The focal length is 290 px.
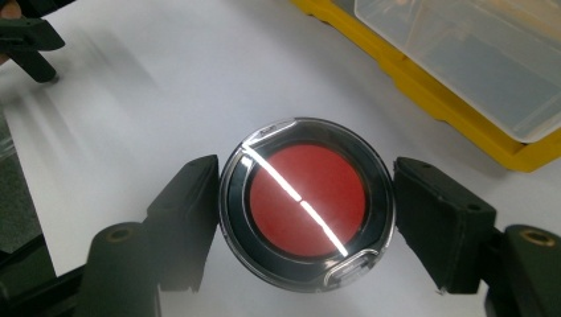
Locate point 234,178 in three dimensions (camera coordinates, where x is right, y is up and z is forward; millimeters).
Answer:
(-14, -6, 87)

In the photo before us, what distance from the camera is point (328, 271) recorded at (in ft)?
0.28

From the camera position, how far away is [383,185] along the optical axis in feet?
0.30

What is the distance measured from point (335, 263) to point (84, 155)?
0.976 feet

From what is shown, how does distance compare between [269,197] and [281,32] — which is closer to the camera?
[269,197]

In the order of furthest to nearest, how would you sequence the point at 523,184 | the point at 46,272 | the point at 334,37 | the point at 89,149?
1. the point at 46,272
2. the point at 334,37
3. the point at 89,149
4. the point at 523,184

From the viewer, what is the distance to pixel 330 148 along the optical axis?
3.46 inches

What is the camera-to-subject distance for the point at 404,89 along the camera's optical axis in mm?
273

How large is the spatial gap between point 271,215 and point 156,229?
32 millimetres

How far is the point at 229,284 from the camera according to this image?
224 millimetres

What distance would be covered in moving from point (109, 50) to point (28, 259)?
29.3 centimetres

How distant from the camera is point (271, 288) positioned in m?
0.22

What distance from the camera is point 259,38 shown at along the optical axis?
1.081 ft

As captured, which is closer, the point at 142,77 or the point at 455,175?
the point at 455,175

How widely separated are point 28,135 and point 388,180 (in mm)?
374

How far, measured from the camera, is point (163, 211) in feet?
0.22

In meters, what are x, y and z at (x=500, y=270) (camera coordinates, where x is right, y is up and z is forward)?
(0.048, -0.024, 0.062)

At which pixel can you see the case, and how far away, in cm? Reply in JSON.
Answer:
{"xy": [306, 201], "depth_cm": 8.4}
